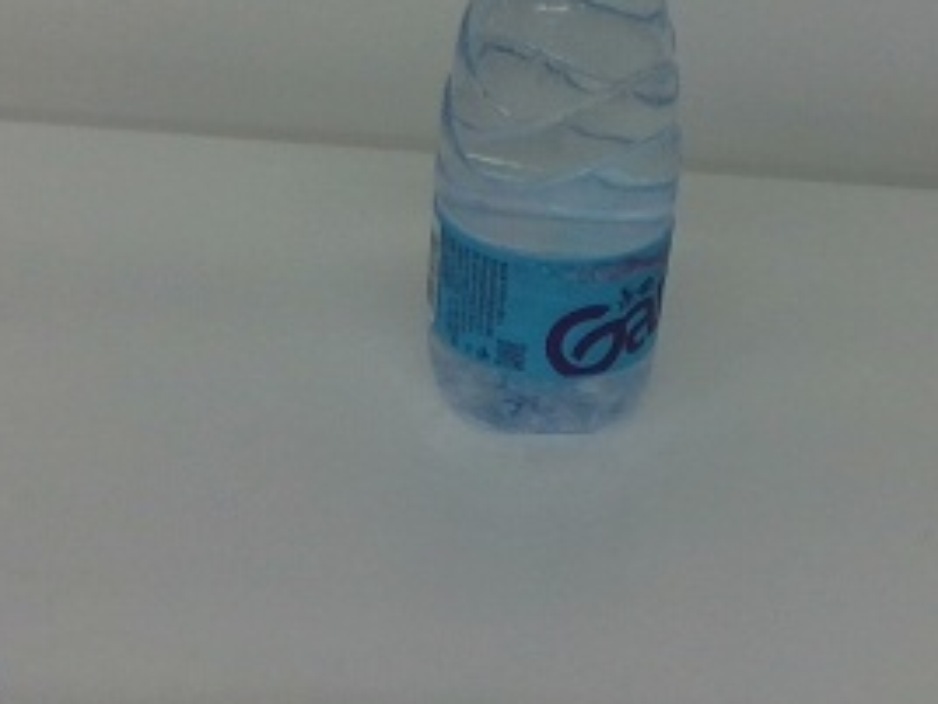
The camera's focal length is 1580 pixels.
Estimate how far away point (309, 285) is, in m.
0.514
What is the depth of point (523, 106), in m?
0.387
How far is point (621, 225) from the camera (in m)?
0.395
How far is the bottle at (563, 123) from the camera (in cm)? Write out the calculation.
Physical size ≈ 6.0 cm
Endpoints: (441, 119), (675, 128)
Size in the image = sqrt((675 - 441)^2 + (128 - 119)^2) = 234 px
Depth = focal length * physical size / size in the image = 1580 * 6.0 / 234 = 40.5 cm
